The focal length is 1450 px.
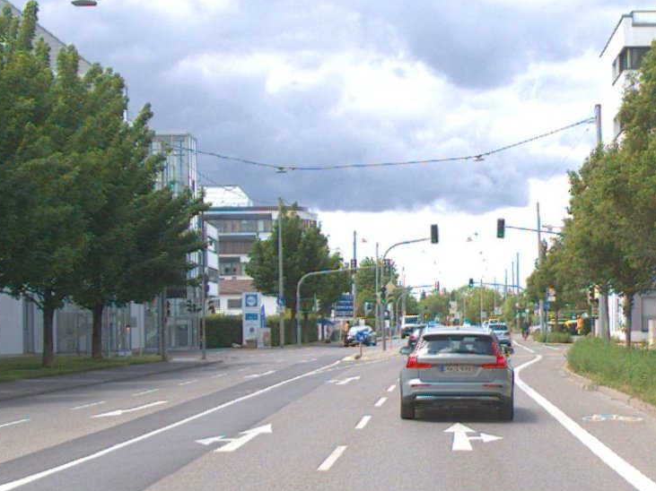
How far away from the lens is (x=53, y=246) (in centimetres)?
5220

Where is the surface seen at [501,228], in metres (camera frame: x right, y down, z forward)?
(8.85, -0.82, 73.80)

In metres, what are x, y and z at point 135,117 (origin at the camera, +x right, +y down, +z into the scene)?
(-8.65, -5.48, 67.44)

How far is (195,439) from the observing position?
747 inches

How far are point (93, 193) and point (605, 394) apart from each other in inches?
1124

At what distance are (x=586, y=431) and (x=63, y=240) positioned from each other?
35019mm

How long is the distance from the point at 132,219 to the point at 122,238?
12.5ft

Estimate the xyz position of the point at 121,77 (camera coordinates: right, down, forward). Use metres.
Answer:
(-9.18, -7.15, 66.75)

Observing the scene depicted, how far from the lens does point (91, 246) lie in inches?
2233

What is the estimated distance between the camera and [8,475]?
15.5m

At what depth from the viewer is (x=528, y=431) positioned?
760 inches

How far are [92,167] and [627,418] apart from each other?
33.4 m

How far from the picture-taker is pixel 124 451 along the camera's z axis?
1788cm

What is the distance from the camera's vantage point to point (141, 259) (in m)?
62.8

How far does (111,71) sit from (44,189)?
15933 mm

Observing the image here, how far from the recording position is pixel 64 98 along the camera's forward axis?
54.6m

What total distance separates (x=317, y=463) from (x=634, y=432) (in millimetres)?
5790

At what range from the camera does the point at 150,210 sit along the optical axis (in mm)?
63479
